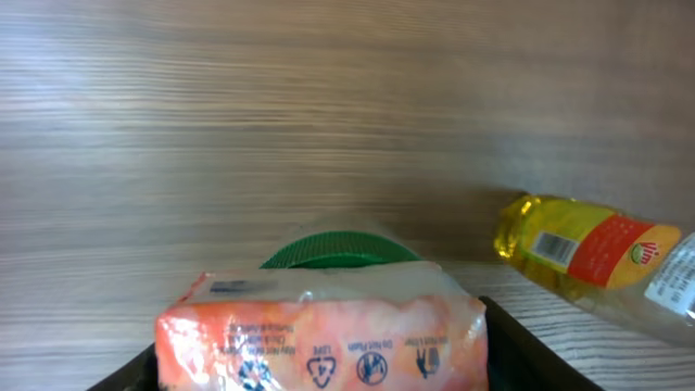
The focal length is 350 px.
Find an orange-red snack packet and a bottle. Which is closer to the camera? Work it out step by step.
Orange-red snack packet: at (375, 327), depth: about 6.2 cm
Bottle: at (611, 260), depth: about 17.7 cm
Comparison: 6.2 < 17.7
Closer: orange-red snack packet
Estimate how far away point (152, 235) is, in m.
0.23
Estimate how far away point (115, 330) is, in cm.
23.9
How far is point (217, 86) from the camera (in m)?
0.23
